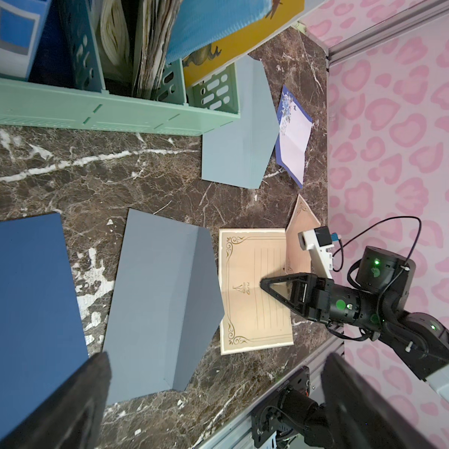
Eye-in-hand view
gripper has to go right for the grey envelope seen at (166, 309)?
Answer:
No
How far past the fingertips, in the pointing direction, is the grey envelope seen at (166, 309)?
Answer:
19.9 cm
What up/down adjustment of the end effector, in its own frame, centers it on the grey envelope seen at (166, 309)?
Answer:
Down: 16.9 cm
